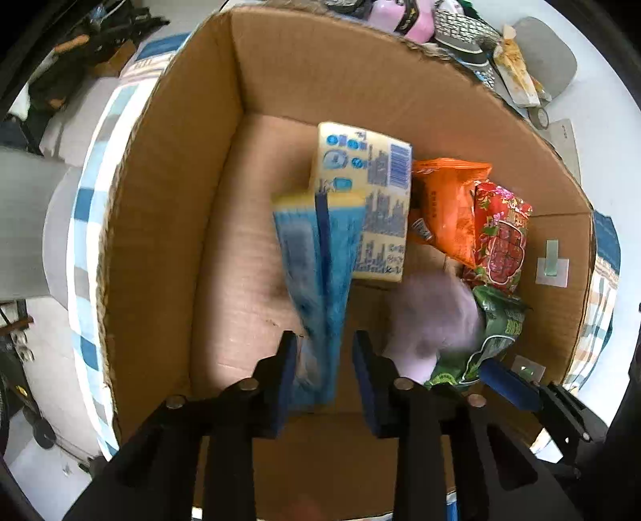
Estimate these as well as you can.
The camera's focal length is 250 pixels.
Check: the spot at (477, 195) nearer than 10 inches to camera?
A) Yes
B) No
A)
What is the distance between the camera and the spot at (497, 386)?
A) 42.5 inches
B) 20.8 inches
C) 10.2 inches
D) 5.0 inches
D)
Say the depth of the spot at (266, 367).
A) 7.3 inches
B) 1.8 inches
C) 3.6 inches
C)
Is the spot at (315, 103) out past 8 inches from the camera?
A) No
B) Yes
A)
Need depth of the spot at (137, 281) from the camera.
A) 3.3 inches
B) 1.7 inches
A)
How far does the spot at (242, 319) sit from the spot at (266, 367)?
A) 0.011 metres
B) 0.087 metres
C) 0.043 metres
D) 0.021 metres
B)
